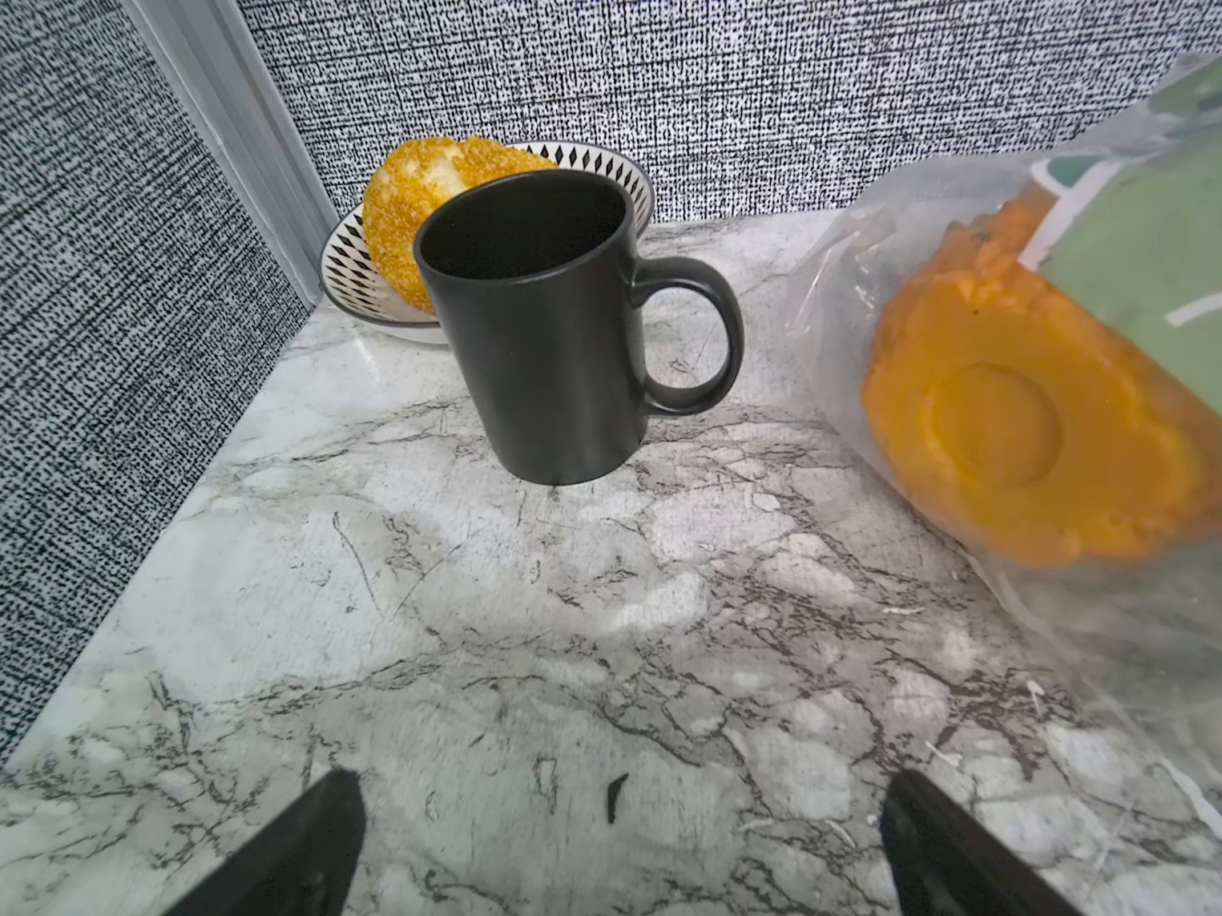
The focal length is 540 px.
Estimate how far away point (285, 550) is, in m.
0.23
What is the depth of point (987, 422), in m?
0.15
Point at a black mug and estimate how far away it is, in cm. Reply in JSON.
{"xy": [538, 278], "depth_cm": 17.7}
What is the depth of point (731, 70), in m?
0.36
